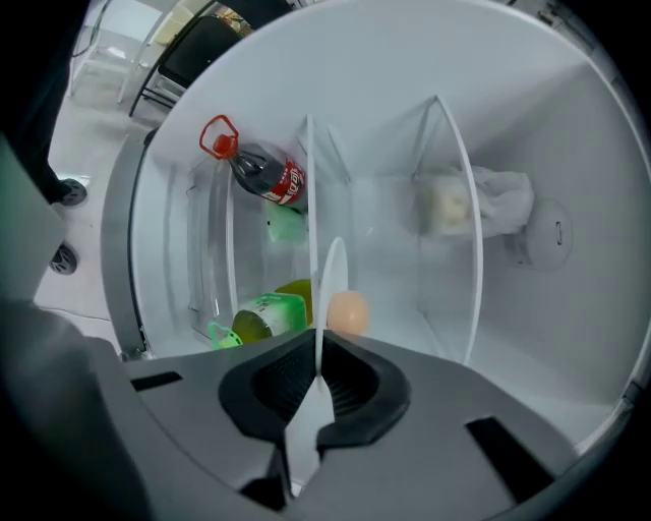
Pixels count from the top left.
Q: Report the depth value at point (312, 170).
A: 194 millimetres
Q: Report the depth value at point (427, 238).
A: 390 millimetres
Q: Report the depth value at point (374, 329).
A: 338 millimetres
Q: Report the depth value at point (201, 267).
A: 273 millimetres
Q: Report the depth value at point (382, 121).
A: 206 millimetres
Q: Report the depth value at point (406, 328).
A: 319 millimetres
